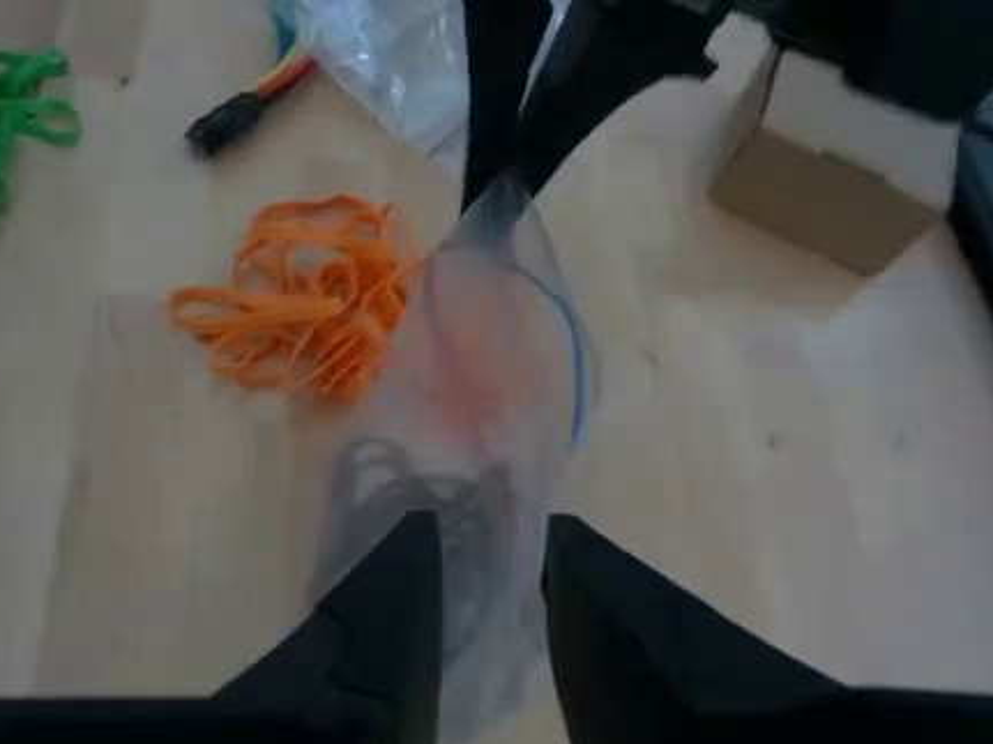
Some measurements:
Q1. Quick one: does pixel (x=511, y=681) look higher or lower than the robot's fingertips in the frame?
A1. Lower.

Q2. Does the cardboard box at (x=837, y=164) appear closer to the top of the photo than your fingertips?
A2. Yes.

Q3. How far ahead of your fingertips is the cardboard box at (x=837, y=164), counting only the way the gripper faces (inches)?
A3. ~12 inches.

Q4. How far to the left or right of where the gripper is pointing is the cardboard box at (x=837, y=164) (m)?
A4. Right by 0.20 meters.

